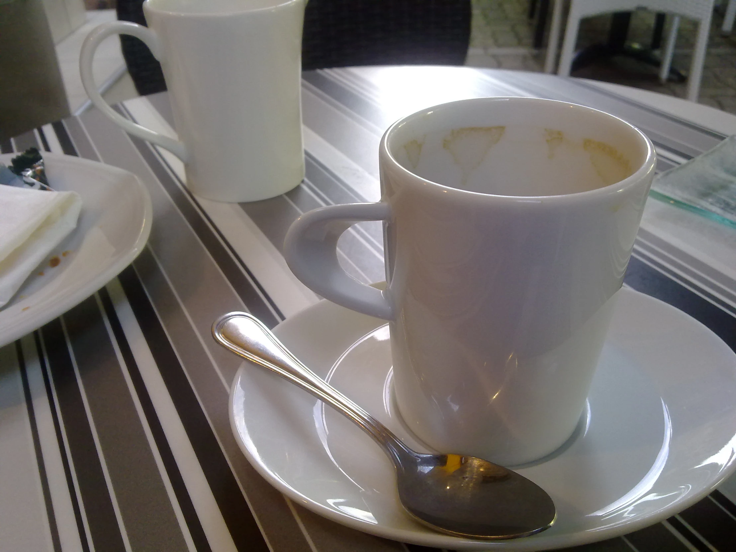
Of the metal teaspoon located at x=418, y=474 and the mug rim located at x=500, y=197, the one sitting further away is the metal teaspoon.
The direct distance between the spoon handle located at x=296, y=372 and the mug rim located at x=500, y=197 works out to 0.094 m.
Measured point to point, the metal teaspoon located at x=418, y=474 and the spot at pixel x=39, y=371 are 0.149 m apart.
The z-distance from the camera to the spoon handle located at x=296, y=372 is 0.255 m.
From the look of it, the spot at pixel x=730, y=423 is 0.232 m from the camera.
Looking through the camera, the spot at pixel x=16, y=443 is about 0.262 m away.
Along the camera's viewing axis, the spot at pixel x=91, y=343 is 0.306 m out.
Looking through the camera, the spot at pixel x=39, y=371 is about 0.292 m away.
